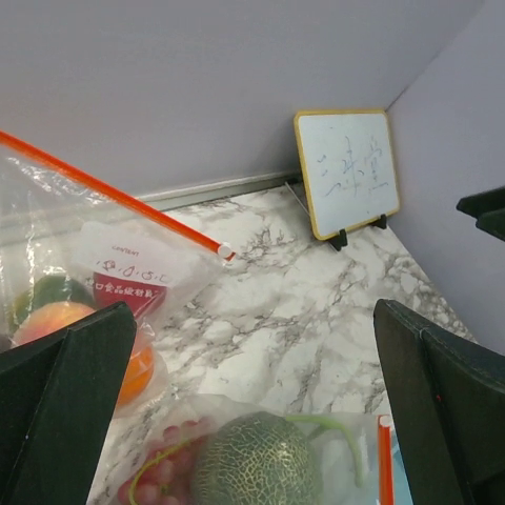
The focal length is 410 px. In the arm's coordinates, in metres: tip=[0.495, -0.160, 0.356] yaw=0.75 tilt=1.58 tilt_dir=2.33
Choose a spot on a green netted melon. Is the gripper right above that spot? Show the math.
Green netted melon: at (259, 462)
Spot straight below the gripper: (87, 489)
Offset right in the picture ≈ 0.107 m
Offset up in the picture ≈ 0.006 m
Picture right, in the arm's axes = (cos(yaw), sin(yaw)) = (cos(0.75), sin(0.75)) = (0.732, 0.682)
Picture up, in the arm's axes = (-sin(yaw), cos(yaw)) = (-0.682, 0.732)
Move = offset right · picture right + offset up · picture up = 0.107 · (0.732, 0.682) + 0.006 · (-0.682, 0.732) = (0.074, 0.077) m
Target = tip + move = (0.495, -0.160) + (0.074, 0.077) = (0.569, -0.083) m
Distance to move = √(0.074² + 0.077²) = 0.107 m
Lined up (within 0.02 m)? 0.107 ≥ 0.02, so no
